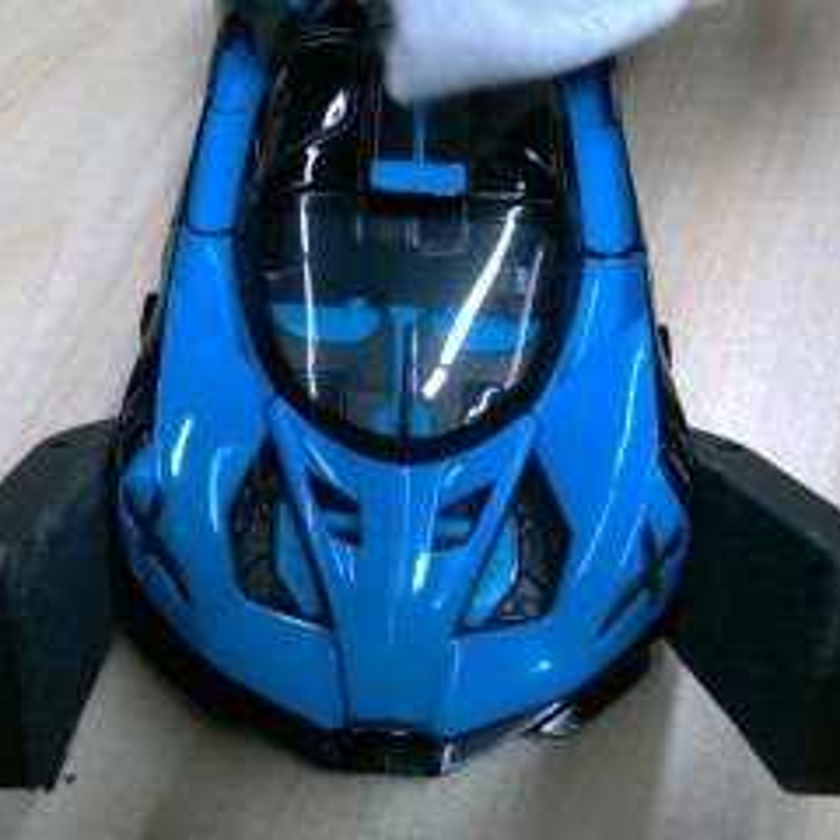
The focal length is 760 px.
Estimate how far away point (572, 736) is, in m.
0.10
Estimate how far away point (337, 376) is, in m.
0.08
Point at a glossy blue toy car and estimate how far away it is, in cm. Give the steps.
Position in the image: (404, 449)
Edges: (146, 332), (685, 469)
Span in the image = sqrt((685 - 146)^2 + (469 - 332)^2) = 556 px
Real span ≈ 6.1 cm
Distance from the camera = focal length * real span / span in the image = 760 * 6.1 / 556 = 8.3 cm
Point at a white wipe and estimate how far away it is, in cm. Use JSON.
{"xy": [467, 43], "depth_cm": 8.4}
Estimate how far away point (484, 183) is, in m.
0.09
